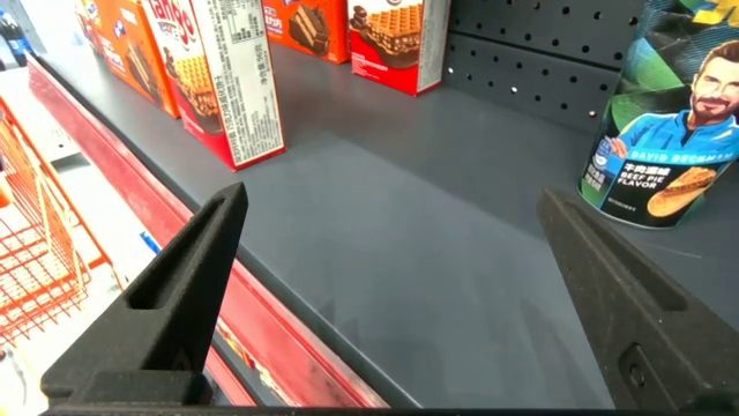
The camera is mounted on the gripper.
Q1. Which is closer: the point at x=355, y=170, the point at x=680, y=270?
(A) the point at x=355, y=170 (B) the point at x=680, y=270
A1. B

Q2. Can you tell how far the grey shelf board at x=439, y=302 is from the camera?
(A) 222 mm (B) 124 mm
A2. A

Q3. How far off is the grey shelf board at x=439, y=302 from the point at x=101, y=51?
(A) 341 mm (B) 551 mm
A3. B

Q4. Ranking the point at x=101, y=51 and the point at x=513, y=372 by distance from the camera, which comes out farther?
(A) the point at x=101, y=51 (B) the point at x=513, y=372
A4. A

